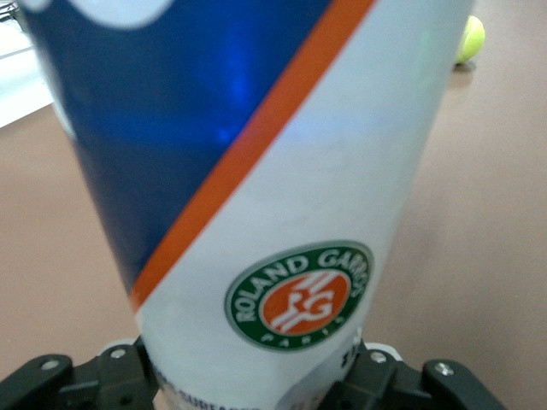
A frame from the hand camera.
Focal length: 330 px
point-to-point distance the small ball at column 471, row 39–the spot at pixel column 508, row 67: 3 inches
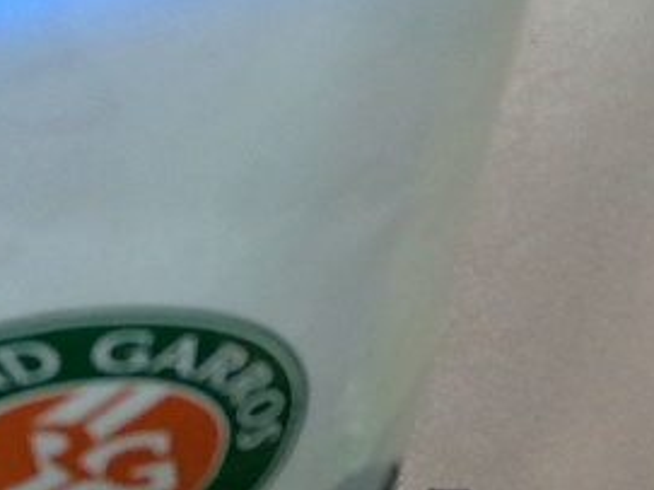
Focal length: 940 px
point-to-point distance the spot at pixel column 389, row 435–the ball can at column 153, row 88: 3 inches
